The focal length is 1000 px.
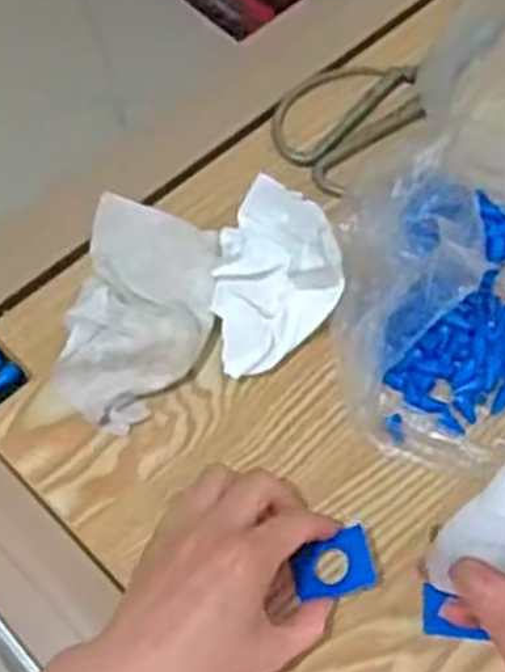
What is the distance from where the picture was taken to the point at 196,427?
1.760 feet

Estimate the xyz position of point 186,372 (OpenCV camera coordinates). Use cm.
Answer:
(-3.6, 2.1, 54.6)

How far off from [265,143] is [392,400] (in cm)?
19.0

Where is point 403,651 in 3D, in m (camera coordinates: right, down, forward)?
(0.075, 0.156, 0.479)

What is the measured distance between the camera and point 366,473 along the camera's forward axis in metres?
0.53

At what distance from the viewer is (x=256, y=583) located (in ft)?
1.41

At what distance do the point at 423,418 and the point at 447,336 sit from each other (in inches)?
1.94

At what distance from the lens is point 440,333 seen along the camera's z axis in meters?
0.56

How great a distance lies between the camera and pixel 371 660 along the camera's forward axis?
47.5 centimetres

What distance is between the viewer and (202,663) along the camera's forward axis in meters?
0.42

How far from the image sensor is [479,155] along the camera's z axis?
2.128 feet

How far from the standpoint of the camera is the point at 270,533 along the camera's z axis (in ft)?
1.47

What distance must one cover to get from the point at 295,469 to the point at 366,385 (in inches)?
2.30

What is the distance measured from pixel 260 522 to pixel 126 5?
244.8 centimetres

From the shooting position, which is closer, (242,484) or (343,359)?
(242,484)

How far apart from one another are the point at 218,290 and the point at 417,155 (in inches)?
5.22

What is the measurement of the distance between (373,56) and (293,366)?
0.778ft

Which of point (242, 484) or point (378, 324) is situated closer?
point (242, 484)

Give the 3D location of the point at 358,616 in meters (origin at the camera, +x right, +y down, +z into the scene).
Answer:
(0.053, 0.140, 0.486)

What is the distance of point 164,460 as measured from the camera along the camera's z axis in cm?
52.5
